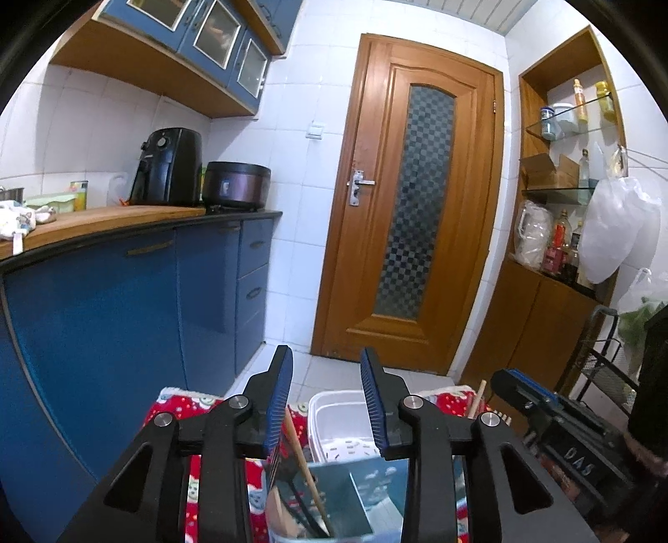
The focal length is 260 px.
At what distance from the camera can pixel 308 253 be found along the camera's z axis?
135.5 centimetres

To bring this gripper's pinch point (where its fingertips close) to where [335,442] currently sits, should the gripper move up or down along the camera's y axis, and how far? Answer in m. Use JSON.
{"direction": "down", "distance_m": 0.183}

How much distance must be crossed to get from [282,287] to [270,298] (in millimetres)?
104

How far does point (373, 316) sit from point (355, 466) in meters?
1.251

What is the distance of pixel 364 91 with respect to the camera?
104.6 centimetres

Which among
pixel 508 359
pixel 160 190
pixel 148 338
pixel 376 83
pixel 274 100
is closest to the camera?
pixel 148 338

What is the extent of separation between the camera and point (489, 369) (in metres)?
1.036

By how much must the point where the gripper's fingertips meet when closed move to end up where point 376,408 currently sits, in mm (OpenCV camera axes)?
(17, 9, -46)

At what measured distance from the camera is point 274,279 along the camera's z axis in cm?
141.6

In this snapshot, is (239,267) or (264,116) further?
(264,116)

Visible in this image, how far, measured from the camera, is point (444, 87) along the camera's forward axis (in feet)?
3.217

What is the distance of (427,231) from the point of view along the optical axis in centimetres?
123.9

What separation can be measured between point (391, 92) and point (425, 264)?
3.096ft

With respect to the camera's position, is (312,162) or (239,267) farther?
(312,162)

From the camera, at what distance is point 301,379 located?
4.224 ft

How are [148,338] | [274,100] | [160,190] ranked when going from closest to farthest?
[148,338]
[160,190]
[274,100]

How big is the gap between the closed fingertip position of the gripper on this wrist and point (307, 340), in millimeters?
1418

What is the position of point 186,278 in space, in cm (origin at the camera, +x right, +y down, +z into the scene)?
(-39.8, -2.1, 64.5)

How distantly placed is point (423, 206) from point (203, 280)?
1058 millimetres

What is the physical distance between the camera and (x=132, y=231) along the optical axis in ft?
1.306

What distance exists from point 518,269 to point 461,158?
2.079ft

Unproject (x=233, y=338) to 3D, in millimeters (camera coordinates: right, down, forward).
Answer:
(-419, 230, 1062)

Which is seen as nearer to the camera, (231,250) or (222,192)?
(231,250)

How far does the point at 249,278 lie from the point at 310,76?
44.88 inches

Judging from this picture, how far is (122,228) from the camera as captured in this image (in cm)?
35.7

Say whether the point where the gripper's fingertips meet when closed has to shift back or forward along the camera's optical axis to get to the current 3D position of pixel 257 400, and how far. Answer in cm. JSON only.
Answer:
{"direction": "back", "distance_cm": 5.0}

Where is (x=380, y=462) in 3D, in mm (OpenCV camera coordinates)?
(41, 139, 166)
